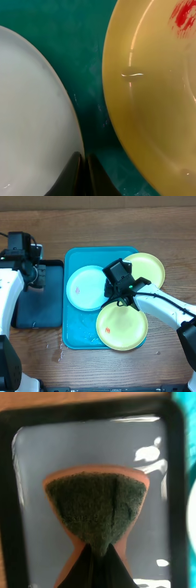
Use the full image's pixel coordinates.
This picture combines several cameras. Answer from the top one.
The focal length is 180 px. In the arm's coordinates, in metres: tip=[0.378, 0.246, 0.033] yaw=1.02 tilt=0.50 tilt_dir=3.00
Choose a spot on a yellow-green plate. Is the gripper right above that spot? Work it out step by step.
Yellow-green plate: pixel (194, 98)
Spot straight below the gripper: (93, 146)
Gap right in the picture ≈ 0.065 m
Gap up in the picture ≈ 0.035 m
Picture right, in the arm's axes = (cos(yaw), sin(yaw)) = (cos(1.02), sin(1.02)) = (0.523, 0.852)
Picture up, in the arm's axes = (-sin(yaw), cos(yaw)) = (-0.852, 0.523)
Move = gap right × picture right + gap up × picture up = 0.065 × (0.523, 0.852) + 0.035 × (-0.852, 0.523) = (0.004, 0.074) m
Target = tip + move = (0.378, 0.246) + (0.004, 0.074) = (0.382, 0.320) m
Length of the move = √(0.004² + 0.074²) = 0.074 m
Lined up (within 0.02 m)? 0.074 ≥ 0.02, so no
